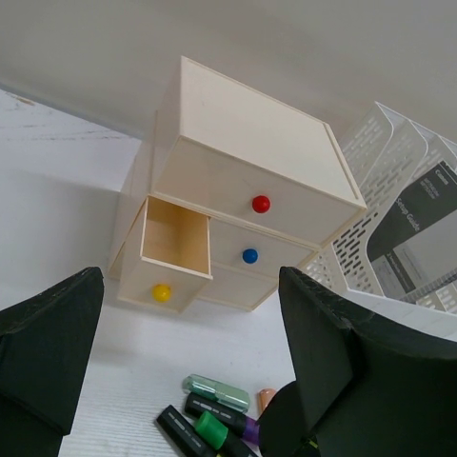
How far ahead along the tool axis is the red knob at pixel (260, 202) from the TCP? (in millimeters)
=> roughly 189 millimeters
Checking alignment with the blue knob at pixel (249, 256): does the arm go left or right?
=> right
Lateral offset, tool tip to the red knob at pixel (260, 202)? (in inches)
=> 2.6 inches right
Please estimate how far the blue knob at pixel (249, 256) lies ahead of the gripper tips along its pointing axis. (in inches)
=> roughly 7.2 inches
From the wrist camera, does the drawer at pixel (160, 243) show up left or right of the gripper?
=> left
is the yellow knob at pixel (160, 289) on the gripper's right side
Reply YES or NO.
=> NO
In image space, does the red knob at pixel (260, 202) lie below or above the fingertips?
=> above
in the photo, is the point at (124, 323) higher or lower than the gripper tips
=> lower
